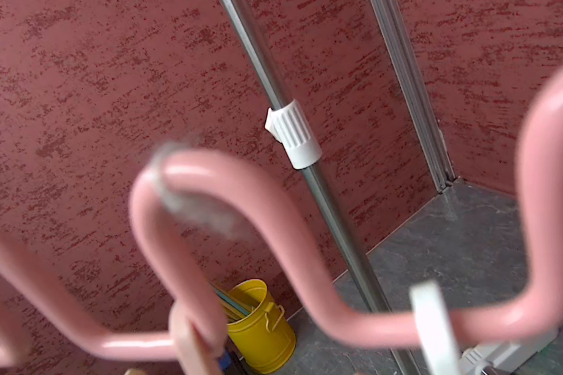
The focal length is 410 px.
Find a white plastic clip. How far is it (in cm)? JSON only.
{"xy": [285, 126], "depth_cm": 33.1}
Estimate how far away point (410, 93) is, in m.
0.856
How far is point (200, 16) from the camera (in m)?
0.671
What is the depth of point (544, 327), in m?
0.080
